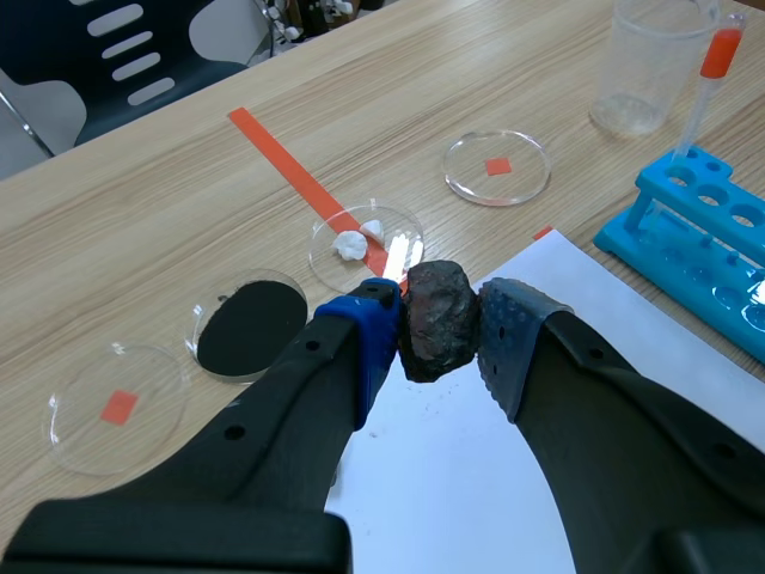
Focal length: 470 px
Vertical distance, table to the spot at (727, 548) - 224 mm.
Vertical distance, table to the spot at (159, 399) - 0 mm.
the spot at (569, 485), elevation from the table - 174 mm.
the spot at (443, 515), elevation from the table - 0 mm.
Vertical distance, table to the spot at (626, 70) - 58 mm.
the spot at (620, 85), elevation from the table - 44 mm.
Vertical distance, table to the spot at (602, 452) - 190 mm.
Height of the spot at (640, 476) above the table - 198 mm.
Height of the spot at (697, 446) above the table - 209 mm.
